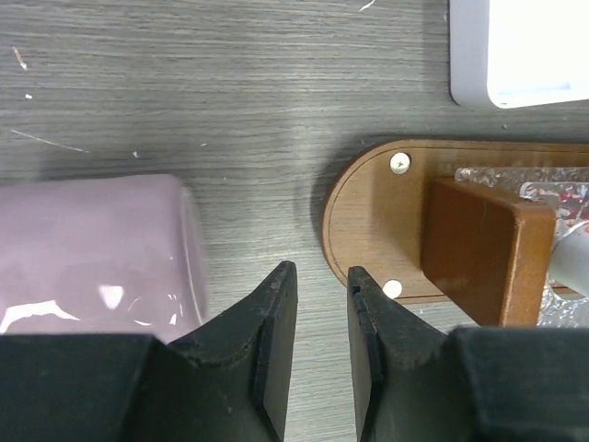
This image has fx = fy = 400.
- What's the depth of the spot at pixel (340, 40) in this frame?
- Roughly 22.1cm.
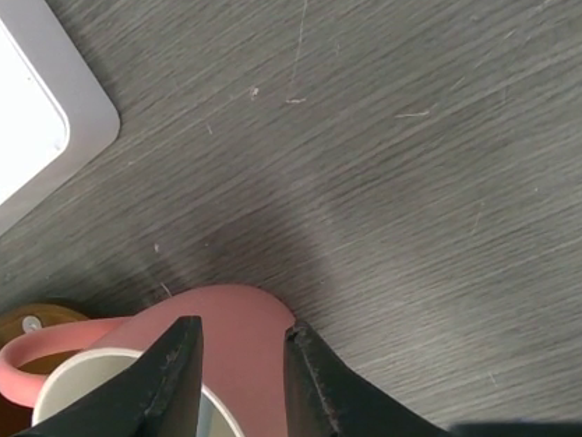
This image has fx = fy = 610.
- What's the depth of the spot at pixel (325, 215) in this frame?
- Roughly 26.0cm.
